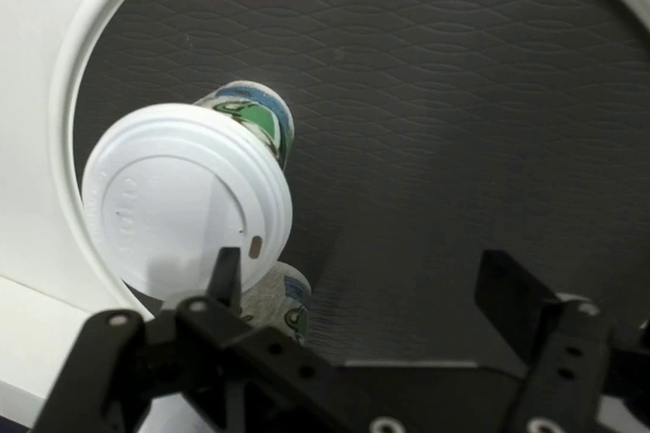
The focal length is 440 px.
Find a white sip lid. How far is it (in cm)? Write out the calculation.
Pixel: (188, 194)
Edge pixels: (83, 211), (287, 186)
Size in pixels = √((287 − 83)² + (211 − 186)²) = 206 px
Actual size ≈ 8.5 cm
Distance from the camera = focal length × actual size / size in pixels = 440 × 8.5 / 206 = 18.2 cm
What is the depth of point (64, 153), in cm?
33.9
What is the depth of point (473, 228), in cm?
28.7
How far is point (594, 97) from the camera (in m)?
0.23
